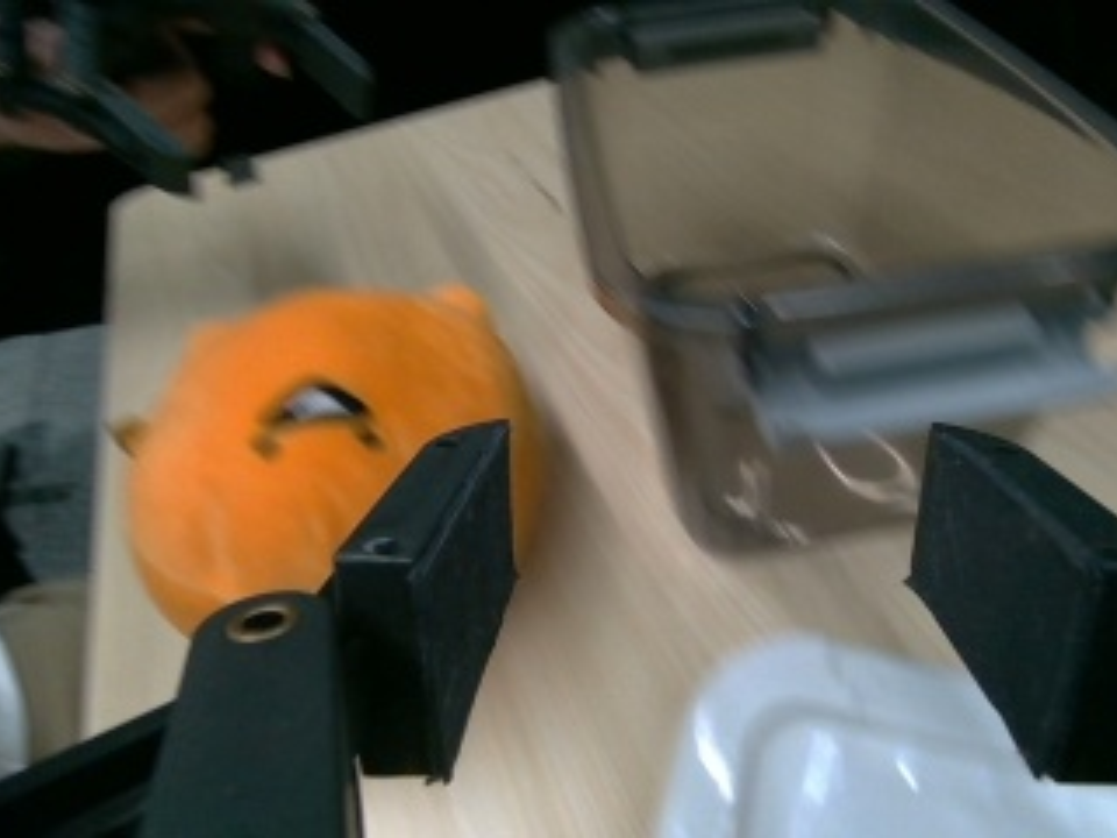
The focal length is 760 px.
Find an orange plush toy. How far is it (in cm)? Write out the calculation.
Position in the image: (319, 385)
Edges: (131, 483), (532, 408)
Size in the image = sqrt((532 - 131)**2 + (483 - 408)**2) = 408 px
True size ~ 12.0 cm
Depth = focal length * true size / size in the image = 760 * 12.0 / 408 = 22.4 cm
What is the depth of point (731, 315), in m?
0.178
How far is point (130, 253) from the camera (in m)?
0.479
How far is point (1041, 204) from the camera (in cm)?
25.1
